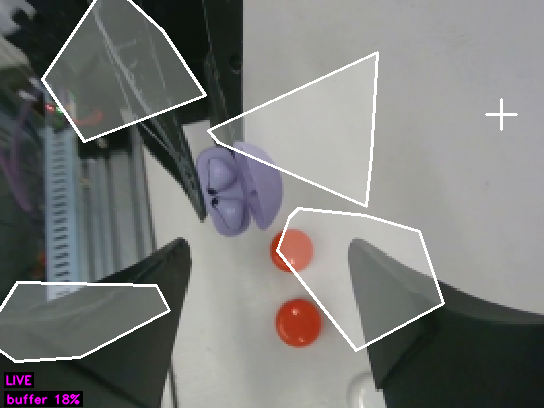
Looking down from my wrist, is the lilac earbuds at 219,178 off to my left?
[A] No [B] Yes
B
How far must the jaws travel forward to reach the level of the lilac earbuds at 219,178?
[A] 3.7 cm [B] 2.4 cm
A
